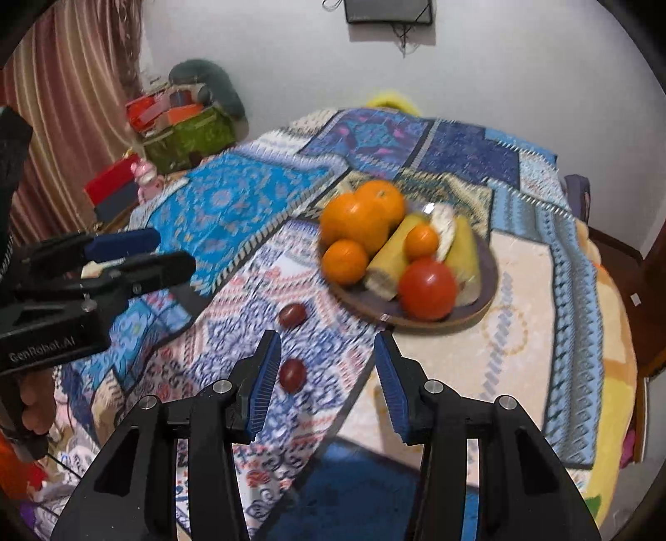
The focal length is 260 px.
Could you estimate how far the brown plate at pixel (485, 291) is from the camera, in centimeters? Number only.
20.6
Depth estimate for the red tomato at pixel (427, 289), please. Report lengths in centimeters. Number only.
17.8
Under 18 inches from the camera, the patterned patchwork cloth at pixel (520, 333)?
Yes
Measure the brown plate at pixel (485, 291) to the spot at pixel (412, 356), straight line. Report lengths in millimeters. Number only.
95
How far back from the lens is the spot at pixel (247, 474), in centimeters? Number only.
13.2
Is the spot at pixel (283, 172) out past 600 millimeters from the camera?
No
